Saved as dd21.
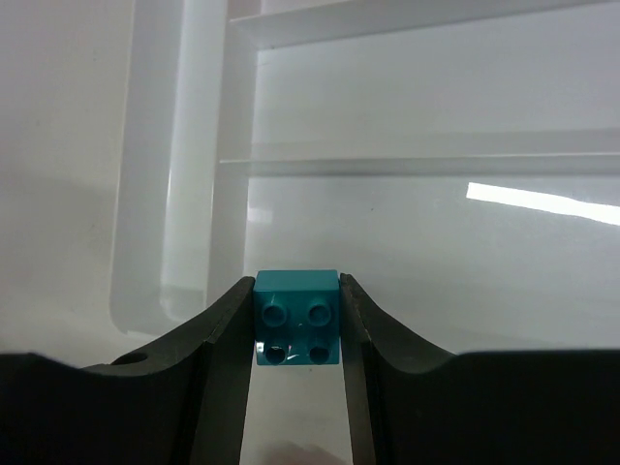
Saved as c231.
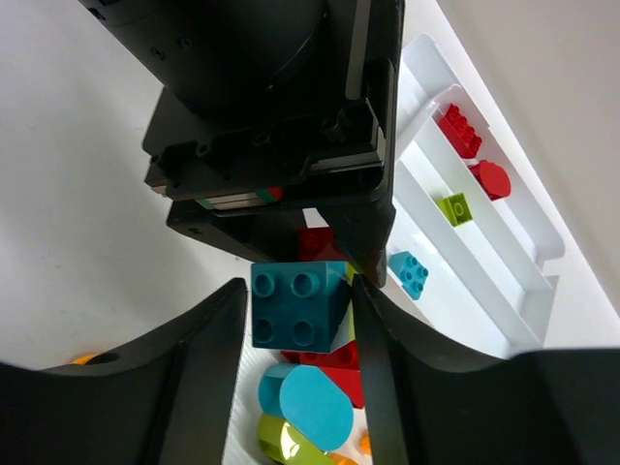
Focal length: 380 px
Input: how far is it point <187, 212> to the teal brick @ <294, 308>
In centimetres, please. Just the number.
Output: 5
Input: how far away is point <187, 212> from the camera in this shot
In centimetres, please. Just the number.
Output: 14
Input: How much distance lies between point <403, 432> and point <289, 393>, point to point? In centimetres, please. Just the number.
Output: 19
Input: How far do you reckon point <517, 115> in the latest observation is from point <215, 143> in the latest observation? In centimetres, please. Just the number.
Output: 59
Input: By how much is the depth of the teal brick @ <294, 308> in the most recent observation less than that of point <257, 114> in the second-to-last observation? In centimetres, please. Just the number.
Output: 11
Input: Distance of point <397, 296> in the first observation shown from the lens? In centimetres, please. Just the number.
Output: 20
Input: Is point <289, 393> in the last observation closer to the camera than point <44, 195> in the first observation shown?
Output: Yes
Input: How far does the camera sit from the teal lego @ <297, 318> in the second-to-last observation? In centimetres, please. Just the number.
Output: 13
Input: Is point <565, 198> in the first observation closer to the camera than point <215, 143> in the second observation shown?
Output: No
